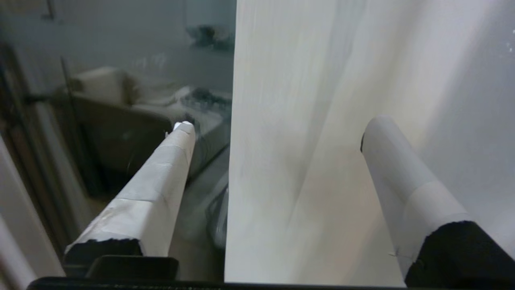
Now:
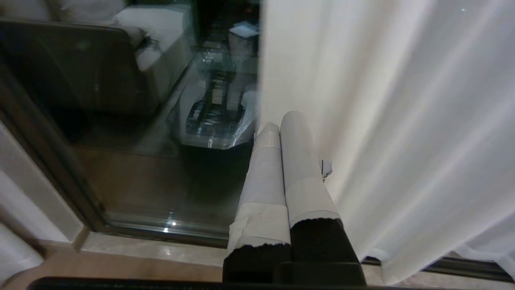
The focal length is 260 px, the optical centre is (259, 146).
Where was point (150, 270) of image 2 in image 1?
out of view
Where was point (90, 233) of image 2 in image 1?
out of view
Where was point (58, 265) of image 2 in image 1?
out of view
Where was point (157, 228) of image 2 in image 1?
out of view
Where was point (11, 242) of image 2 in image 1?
out of view
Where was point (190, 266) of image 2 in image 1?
out of view
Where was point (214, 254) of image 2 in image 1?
out of view
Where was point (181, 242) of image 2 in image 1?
out of view
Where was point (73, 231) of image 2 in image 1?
out of view
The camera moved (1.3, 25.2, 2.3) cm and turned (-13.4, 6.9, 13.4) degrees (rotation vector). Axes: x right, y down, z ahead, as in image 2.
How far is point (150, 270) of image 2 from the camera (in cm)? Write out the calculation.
Match in image 1: out of view, so can't triangulate
Depth ≈ 105.2 cm
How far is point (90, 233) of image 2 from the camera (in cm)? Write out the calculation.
Match in image 1: out of view, so can't triangulate
Depth ≈ 116.4 cm
